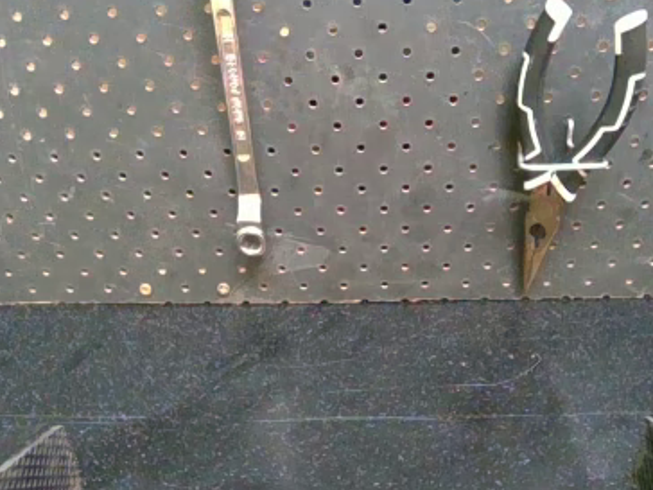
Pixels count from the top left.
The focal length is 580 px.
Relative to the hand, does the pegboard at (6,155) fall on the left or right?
left
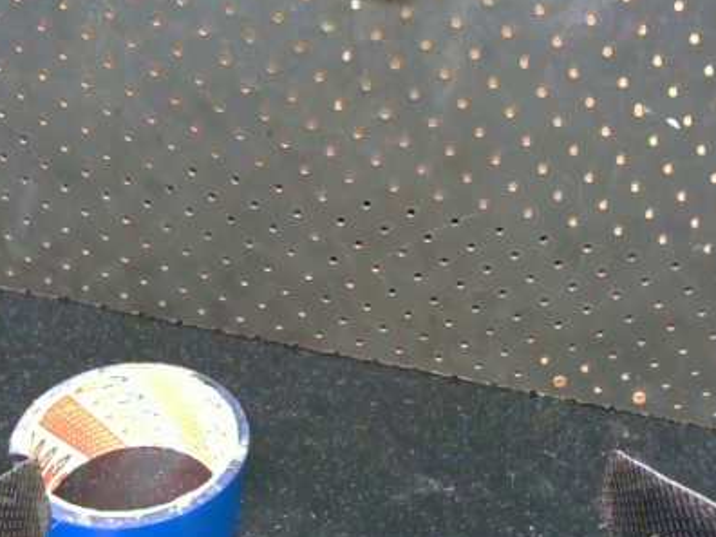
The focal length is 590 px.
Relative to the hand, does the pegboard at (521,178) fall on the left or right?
right
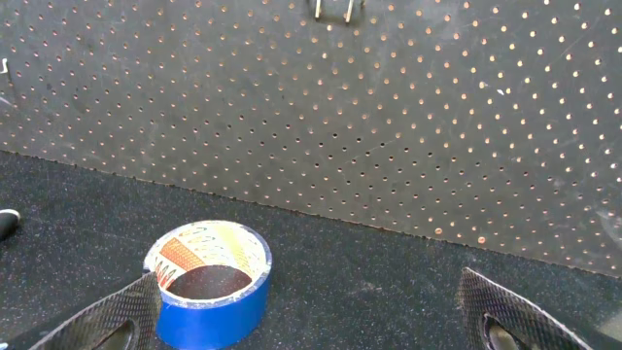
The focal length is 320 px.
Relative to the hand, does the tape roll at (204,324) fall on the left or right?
left
